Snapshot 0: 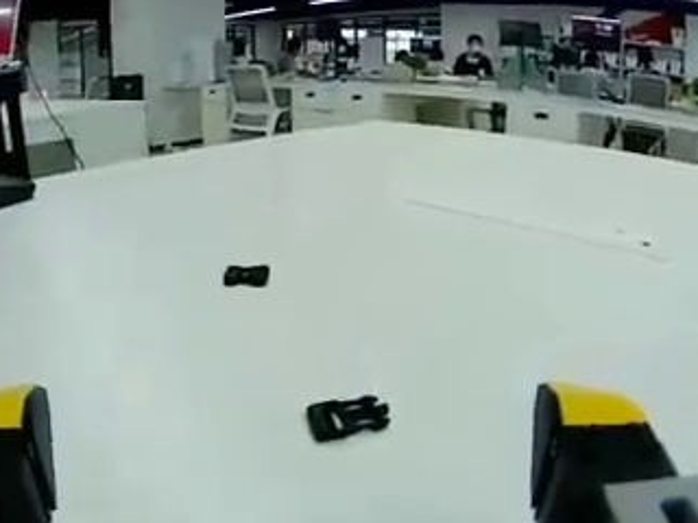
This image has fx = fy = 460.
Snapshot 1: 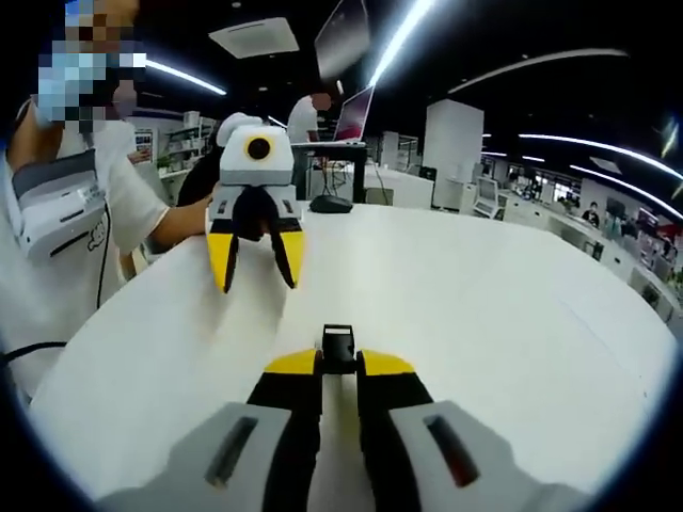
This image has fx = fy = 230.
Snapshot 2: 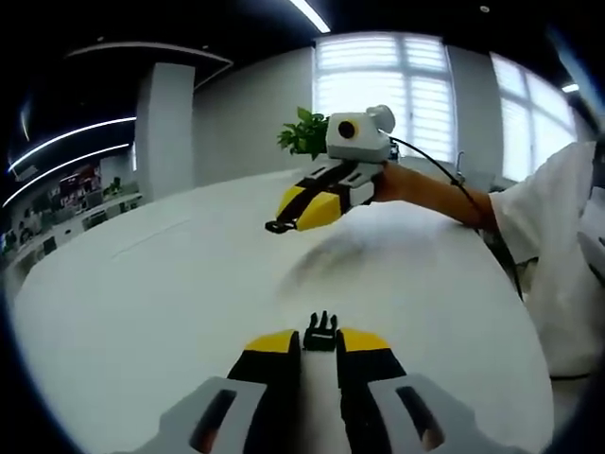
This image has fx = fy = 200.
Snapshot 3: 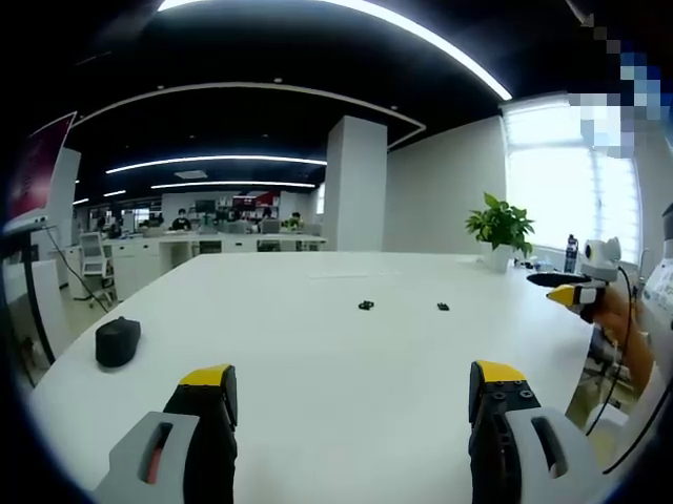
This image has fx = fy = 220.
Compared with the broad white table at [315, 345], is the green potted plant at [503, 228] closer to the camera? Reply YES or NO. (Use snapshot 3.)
NO
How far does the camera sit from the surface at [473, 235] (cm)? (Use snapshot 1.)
approx. 44.3 cm
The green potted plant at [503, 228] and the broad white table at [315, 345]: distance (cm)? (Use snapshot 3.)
approx. 101.8 cm
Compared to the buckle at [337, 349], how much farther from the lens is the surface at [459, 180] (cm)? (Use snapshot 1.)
approx. 354.8 cm
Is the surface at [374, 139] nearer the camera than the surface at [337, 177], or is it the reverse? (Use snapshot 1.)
the surface at [337, 177]
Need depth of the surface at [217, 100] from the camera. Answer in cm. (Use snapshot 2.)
approx. 251.7 cm
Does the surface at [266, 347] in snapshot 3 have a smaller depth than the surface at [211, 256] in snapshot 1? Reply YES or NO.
NO
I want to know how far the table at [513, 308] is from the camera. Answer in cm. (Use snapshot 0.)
approx. 27.2 cm
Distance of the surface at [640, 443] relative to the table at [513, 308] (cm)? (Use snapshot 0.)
approx. 19.8 cm
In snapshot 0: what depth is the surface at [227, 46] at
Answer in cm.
approx. 389.6 cm
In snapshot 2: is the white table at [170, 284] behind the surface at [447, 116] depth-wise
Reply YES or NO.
NO
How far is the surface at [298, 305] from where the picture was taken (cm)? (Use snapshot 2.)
approx. 15.6 cm
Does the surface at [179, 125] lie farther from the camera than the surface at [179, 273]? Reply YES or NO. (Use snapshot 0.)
YES
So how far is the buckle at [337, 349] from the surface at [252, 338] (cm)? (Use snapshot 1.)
approx. 7.4 cm
